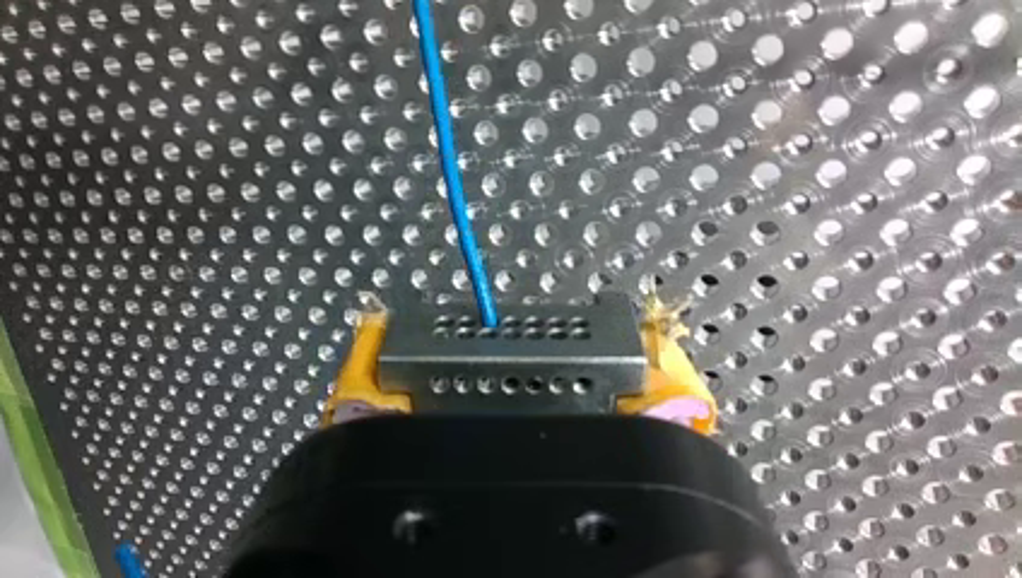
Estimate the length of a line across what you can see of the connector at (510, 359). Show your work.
Real size ≈ 4.3 cm
Opposite edges: (376, 369), (641, 350)
Size in the image = √((641 − 376)² + (369 − 350)²) = 266 px
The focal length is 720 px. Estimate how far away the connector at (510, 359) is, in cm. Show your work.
Depth = focal length × real size / size in the image = 720 × 4.3 / 266 = 11.6 cm
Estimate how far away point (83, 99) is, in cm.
34.8
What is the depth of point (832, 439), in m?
0.279
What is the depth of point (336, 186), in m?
0.314
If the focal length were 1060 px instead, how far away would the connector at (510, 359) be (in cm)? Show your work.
Depth = focal length × real size / size in the image = 1060 × 4.3 / 266 = 17.1 cm
